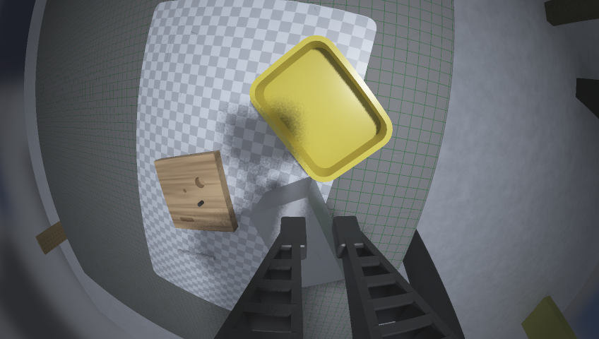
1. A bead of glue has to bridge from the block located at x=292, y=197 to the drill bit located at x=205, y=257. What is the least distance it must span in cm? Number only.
11
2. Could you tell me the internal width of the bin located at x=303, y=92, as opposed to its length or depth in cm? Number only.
7
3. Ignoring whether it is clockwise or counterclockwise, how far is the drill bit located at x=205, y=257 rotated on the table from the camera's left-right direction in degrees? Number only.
3
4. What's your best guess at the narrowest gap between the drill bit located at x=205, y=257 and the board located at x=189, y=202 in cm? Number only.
4
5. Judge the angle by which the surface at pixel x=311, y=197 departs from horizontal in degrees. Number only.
89
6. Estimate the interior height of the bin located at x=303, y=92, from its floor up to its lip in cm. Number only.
2
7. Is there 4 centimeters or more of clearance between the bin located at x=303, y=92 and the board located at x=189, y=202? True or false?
true
